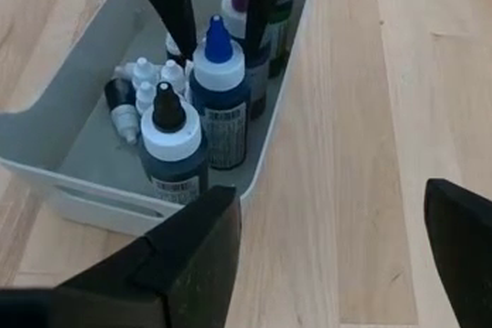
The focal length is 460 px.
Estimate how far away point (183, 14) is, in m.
0.220
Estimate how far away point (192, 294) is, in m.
0.067
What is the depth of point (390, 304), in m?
0.267
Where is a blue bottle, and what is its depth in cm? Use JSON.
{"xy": [221, 88], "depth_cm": 24.0}
